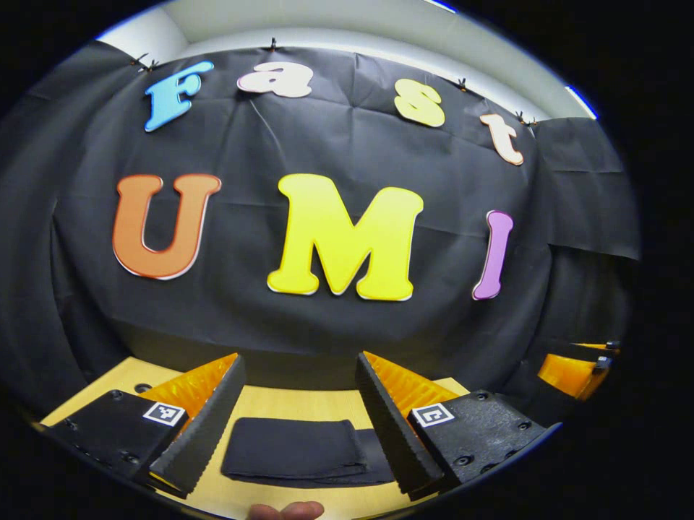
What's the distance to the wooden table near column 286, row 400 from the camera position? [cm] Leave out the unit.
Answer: 53.3
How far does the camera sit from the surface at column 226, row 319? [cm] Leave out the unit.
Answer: 47.3
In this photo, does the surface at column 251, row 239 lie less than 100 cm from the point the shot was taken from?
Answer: yes
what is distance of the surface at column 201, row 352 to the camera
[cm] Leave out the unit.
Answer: 45.5
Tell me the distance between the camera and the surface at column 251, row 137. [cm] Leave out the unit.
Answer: 47.0
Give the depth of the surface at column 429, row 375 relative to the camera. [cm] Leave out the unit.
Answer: 64.0
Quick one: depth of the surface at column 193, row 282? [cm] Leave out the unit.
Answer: 45.1
